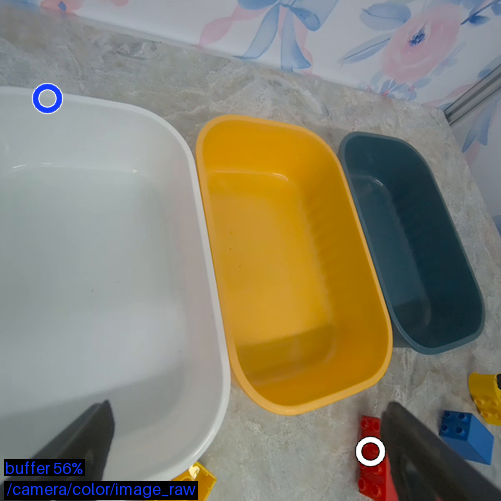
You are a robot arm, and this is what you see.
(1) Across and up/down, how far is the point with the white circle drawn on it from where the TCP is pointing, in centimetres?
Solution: Jog 12.3 centimeters right and 19.5 centimeters down.
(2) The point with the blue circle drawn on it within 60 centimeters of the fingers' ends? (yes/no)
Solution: yes
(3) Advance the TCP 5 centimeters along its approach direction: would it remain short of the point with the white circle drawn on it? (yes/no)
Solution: yes
